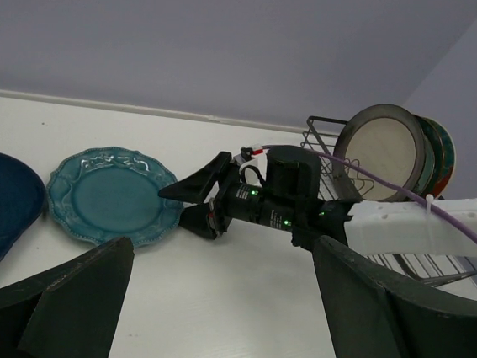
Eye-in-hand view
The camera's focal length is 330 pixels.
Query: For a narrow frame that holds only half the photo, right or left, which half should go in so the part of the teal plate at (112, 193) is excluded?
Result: right
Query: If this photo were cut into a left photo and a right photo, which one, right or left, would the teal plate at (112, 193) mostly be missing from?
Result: right
